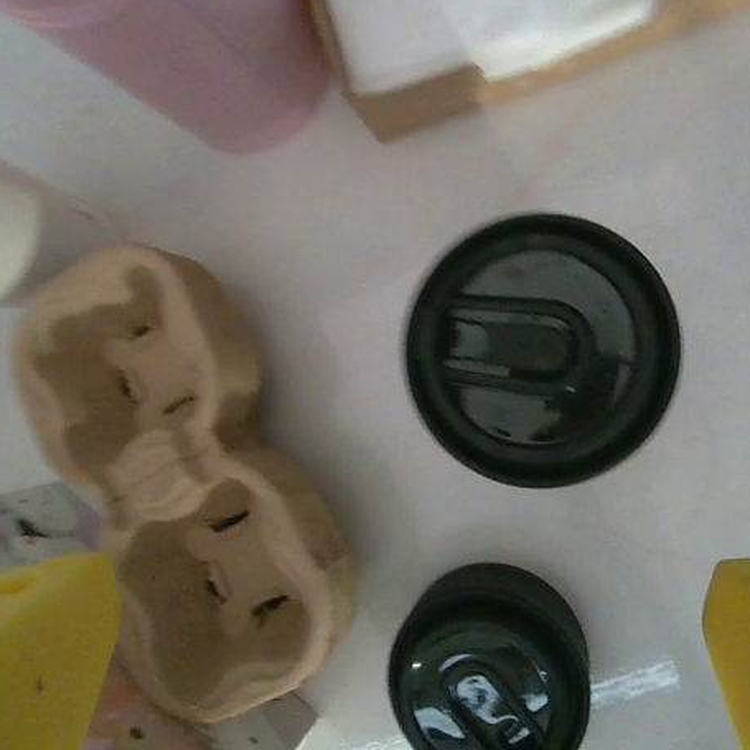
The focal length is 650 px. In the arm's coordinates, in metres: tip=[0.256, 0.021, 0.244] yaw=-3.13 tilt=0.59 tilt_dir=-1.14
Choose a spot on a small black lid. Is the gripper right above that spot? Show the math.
Small black lid: at (488, 660)
Where the gripper would land: (506, 484)
Error right in the image: about -0.015 m
Error up in the image: about -0.082 m
Image right, in the arm's axes = (cos(yaw), sin(yaw)) = (cos(-3.13), sin(-3.13)) = (-1.000, -0.012)
Image up, in the arm's axes = (-sin(yaw), cos(yaw)) = (0.012, -1.000)
Move = error right * image right + error up * image up = -0.015 * (-1.000, -0.012) + (-0.082) * (0.012, -1.000) = (0.014, 0.082) m
Goal = tip + move = (0.256, 0.021) + (0.014, 0.082) = (0.270, 0.103) m
Distance to move = sqrt(0.014^2 + 0.082^2) = 0.083 m
Lined up (within 0.02 m)? 0.083 >= 0.02, so no
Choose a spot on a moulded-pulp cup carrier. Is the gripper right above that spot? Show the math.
Moulded-pulp cup carrier: at (183, 472)
Where the gripper would land: (506, 484)
Error right in the image: about -0.143 m
Error up in the image: about -0.005 m
Image right, in the arm's axes = (cos(yaw), sin(yaw)) = (cos(-3.13), sin(-3.13)) = (-1.000, -0.012)
Image up, in the arm's axes = (-sin(yaw), cos(yaw)) = (0.012, -1.000)
Move = error right * image right + error up * image up = -0.143 * (-1.000, -0.012) + (-0.005) * (0.012, -1.000) = (0.143, 0.007) m
Goal = tip + move = (0.256, 0.021) + (0.143, 0.007) = (0.399, 0.028) m
Distance to move = sqrt(0.143^2 + 0.007^2) = 0.143 m
Lined up (within 0.02 m)? 0.143 >= 0.02, so no
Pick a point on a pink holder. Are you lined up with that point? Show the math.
Pink holder: at (193, 27)
Where the gripper would land: (506, 484)
Error right in the image: about -0.123 m
Error up in the image: about 0.172 m
Image right, in the arm's axes = (cos(yaw), sin(yaw)) = (cos(-3.13), sin(-3.13)) = (-1.000, -0.012)
Image up, in the arm's axes = (-sin(yaw), cos(yaw)) = (0.012, -1.000)
Move = error right * image right + error up * image up = -0.123 * (-1.000, -0.012) + 0.172 * (0.012, -1.000) = (0.125, -0.171) m
Goal = tip + move = (0.256, 0.021) + (0.125, -0.171) = (0.381, -0.150) m
Distance to move = sqrt(0.125^2 + (-0.171)^2) = 0.212 m
Lined up (within 0.02 m)? 0.212 >= 0.02, so no
